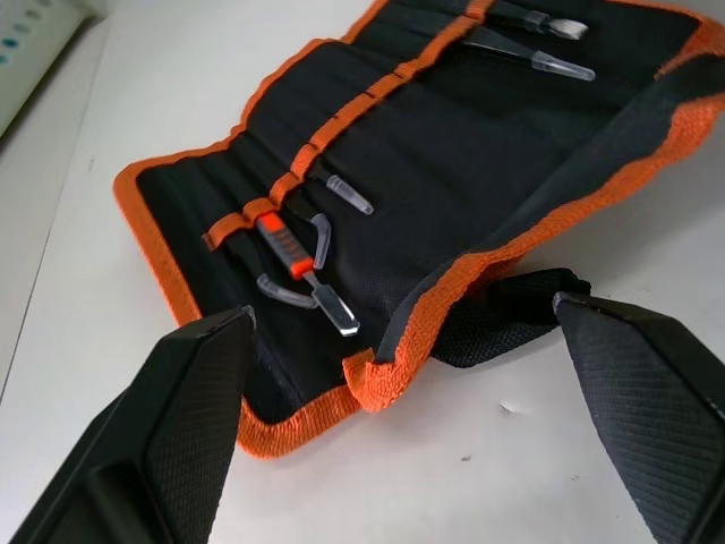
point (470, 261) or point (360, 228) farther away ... point (360, 228)
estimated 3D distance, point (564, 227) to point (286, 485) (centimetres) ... 10.2
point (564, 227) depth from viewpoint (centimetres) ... 10.6
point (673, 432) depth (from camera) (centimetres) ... 6.5
